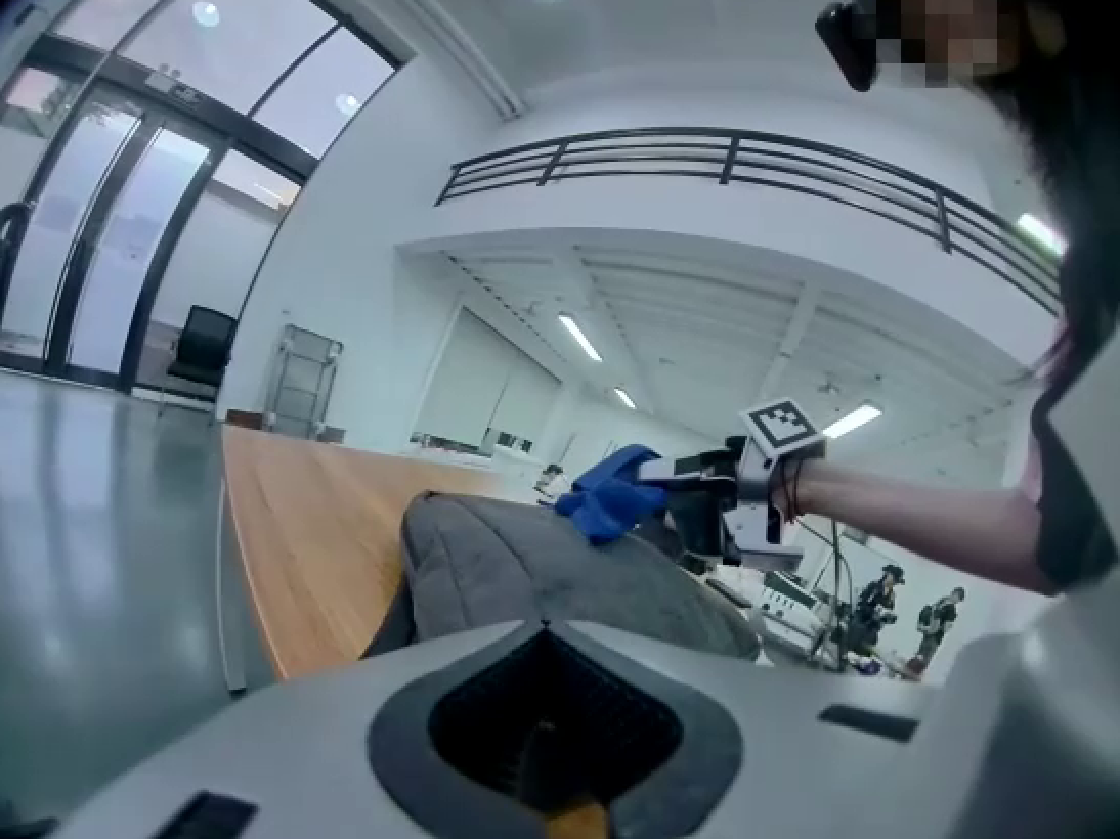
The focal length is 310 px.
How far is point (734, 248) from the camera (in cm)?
137.2
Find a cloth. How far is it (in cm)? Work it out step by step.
Pixel: (607, 502)
Opposite edges: (596, 467), (635, 525)
Apparent size = sqrt((635 - 596)**2 + (525 - 467)**2) = 70 px
True size ~ 7.8 cm
Depth = focal length * true size / apparent size = 310 * 7.8 / 70 = 34.5 cm
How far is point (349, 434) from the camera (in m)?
3.378
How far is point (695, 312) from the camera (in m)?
2.599
